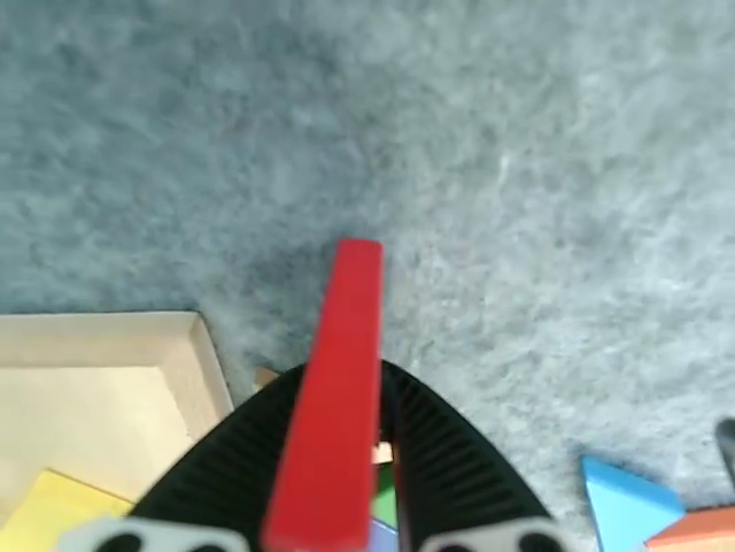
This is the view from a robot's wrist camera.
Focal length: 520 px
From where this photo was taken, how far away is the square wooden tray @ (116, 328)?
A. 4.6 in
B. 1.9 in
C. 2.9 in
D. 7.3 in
A
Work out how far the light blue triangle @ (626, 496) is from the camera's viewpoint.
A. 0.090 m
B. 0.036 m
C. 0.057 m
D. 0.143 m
D
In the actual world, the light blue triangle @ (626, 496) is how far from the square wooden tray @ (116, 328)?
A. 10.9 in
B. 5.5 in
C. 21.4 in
B
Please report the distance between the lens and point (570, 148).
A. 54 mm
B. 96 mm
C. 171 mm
B
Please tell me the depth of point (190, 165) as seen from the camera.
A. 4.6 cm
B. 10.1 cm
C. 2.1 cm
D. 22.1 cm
B
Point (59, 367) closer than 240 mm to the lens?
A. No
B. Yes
B
